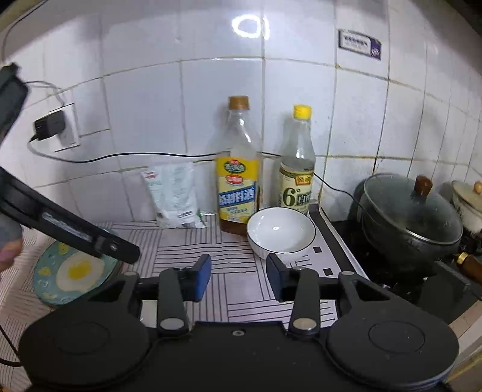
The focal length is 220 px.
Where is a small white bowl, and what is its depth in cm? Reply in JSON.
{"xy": [283, 232], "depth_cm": 41.9}
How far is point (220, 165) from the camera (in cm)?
38.4
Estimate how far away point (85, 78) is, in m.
0.31
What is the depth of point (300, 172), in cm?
38.2
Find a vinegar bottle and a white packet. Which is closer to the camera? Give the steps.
Vinegar bottle: pixel (238, 158), depth ~ 36.7 cm
White packet: pixel (169, 183), depth ~ 41.6 cm
Depths: 36.7 < 41.6
Answer: vinegar bottle
